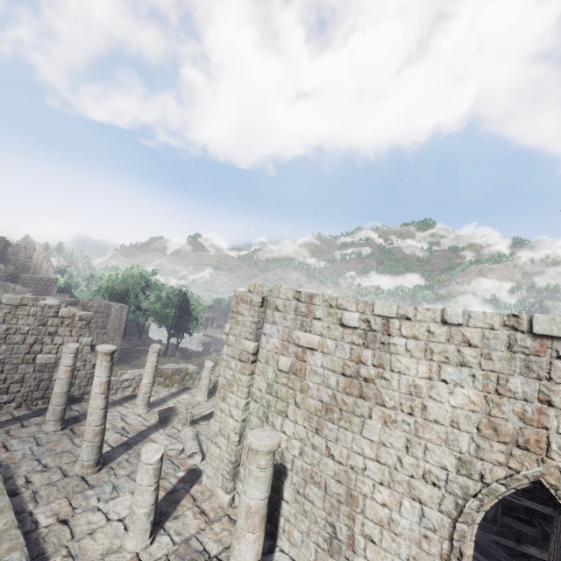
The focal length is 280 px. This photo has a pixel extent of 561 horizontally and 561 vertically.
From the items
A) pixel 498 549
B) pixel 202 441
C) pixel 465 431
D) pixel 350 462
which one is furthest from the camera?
pixel 202 441

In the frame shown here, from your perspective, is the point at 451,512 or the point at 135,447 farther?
the point at 135,447

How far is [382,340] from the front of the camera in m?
6.85

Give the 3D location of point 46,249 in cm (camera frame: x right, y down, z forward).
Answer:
(-3743, -497, 4478)

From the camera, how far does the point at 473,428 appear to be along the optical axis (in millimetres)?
5512

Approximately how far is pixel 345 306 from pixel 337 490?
4505 millimetres

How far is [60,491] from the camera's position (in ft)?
26.4

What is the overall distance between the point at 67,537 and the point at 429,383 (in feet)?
30.2

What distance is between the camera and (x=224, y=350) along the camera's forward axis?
9.45m

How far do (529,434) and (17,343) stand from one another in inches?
679

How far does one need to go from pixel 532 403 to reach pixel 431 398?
1.65m

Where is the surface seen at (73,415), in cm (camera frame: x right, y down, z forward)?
(-919, 600, 1244)

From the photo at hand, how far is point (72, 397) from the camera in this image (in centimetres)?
1378

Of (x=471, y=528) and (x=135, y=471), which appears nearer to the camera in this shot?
(x=471, y=528)

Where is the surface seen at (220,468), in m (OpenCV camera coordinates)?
(-1.90, 5.95, 8.88)

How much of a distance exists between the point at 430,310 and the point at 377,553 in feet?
17.9

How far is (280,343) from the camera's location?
855 centimetres

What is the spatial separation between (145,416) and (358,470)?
36.4 ft

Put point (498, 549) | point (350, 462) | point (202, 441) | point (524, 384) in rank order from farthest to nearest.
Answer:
1. point (202, 441)
2. point (498, 549)
3. point (350, 462)
4. point (524, 384)

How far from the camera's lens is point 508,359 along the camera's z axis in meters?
5.37

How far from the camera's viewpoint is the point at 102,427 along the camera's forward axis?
9.14 m

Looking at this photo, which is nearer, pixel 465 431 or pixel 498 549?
pixel 465 431

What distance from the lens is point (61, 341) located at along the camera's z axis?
13258mm
